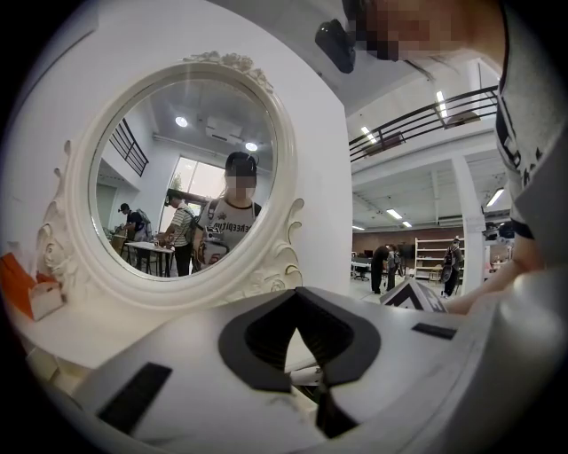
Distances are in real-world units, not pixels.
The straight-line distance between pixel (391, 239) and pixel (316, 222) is 3863 mm.
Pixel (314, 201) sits 425 mm from the camera.
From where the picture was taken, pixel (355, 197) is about 2941 mm away.
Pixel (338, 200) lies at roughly 508 mm from the camera.
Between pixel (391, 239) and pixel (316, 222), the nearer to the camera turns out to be pixel (316, 222).
